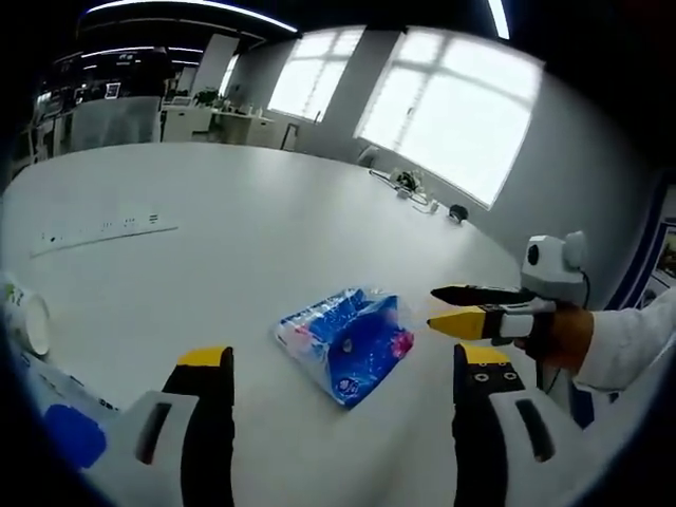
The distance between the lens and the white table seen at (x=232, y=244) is 28 cm.
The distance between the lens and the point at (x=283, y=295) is 24 cm.
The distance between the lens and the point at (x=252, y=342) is 18 cm.
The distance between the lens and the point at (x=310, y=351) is 17 cm.
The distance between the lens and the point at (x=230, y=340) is 17 cm.
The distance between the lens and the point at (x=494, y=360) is 8 cm.
